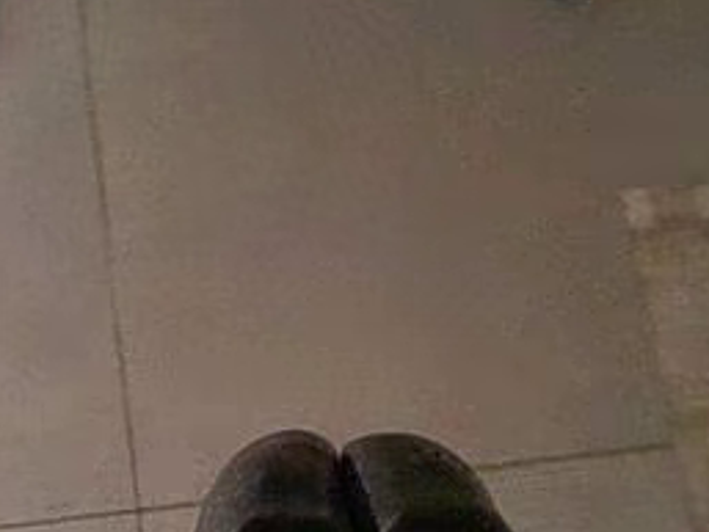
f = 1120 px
Input: What's the camera's distance to pixel x=23, y=392? A rough figure will do. Tell me briefly.
Output: Maybe 26 inches.
Input: From this vantage point, how far off is pixel x=9, y=75? A rough figure will do. Tell me briefly.
Output: Depth: 28 inches.
Input: How far off is pixel x=197, y=266 from whoever took this picture? A rough figure will do. Answer in a sentence.
Output: The camera is 27 inches from pixel x=197, y=266.
